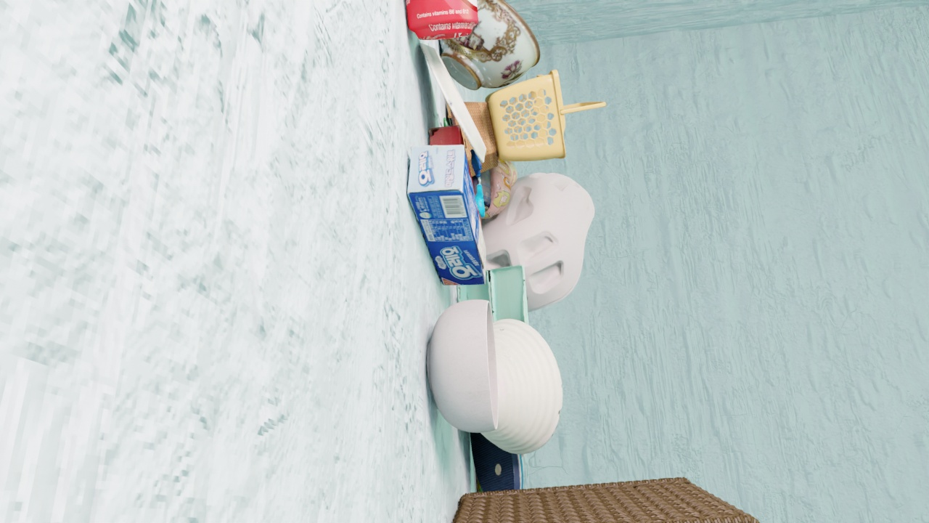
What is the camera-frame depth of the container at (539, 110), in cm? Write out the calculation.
Edge pixels: (486, 104), (605, 104)
Actual span across the view ≈ 18.2 cm
Span in pixels = 605 − 486 = 119 px
Focal length ≈ 670 px
Depth = focal length × actual span ÷ span in pixels = 670 × 18.2 ÷ 119 = 102.5 cm
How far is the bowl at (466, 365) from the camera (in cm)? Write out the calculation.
Edge pixels: (457, 302), (466, 432)
Actual span across the view ≈ 13.3 cm
Span in pixels = √((466 − 457)² + (432 − 302)²) = 130 px
Depth = focal length × actual span ÷ span in pixels = 670 × 13.3 ÷ 130 = 68.5 cm
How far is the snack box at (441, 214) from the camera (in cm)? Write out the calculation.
Edge pixels: (430, 145), (460, 284)
Actual span across the view ≈ 15.5 cm
Span in pixels = √((460 − 430)² + (284 − 145)²) = 142 px
Depth = focal length × actual span ÷ span in pixels = 670 × 15.5 ÷ 142 = 73.1 cm
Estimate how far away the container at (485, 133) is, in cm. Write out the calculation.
Edge pixels: (465, 102), (485, 171)
Actual span across the view ≈ 10.9 cm
Span in pixels = √((485 − 465)² + (171 − 102)²) = 72 px
Depth = focal length × actual span ÷ span in pixels = 670 × 10.9 ÷ 72 = 101.4 cm
